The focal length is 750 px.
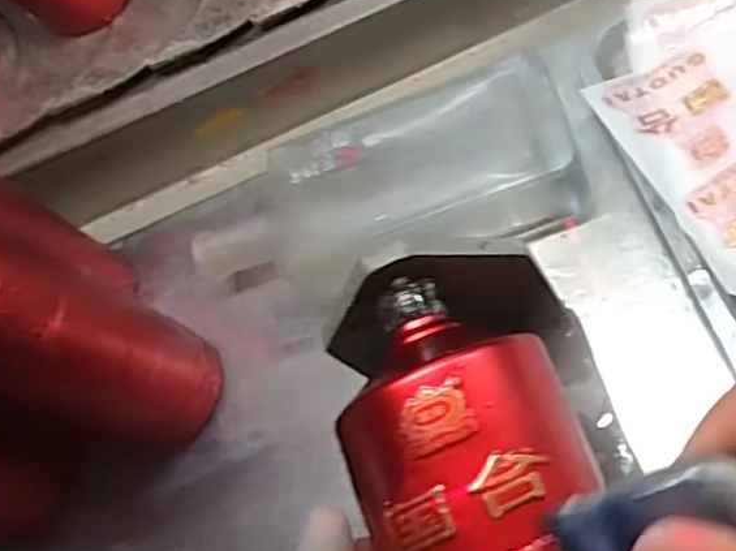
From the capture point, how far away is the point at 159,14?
2.044 ft

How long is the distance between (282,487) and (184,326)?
123 mm

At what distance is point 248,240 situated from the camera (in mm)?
469

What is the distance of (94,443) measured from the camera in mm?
499

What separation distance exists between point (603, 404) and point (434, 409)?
0.476ft

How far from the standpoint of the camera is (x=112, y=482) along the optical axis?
51.8cm

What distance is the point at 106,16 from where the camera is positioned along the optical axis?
64.2 cm

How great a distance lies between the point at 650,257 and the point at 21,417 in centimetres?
35.0

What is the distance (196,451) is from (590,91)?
0.998ft

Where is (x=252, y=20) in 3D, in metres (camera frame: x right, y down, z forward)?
(-0.078, -0.186, 0.570)

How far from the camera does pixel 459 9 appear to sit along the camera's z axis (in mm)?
534

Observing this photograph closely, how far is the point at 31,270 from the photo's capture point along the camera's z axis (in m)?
0.396

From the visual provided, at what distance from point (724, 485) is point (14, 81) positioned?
0.627 m

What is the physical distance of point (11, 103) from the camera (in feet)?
2.139

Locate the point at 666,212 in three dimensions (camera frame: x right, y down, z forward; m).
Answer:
(0.157, -0.032, 0.373)

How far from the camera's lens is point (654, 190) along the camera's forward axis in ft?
1.243

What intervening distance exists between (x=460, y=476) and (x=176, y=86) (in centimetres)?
40.6

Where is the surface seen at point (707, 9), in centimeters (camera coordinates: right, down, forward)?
(20.9, -16.5, 42.2)

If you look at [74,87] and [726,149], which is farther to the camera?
[74,87]
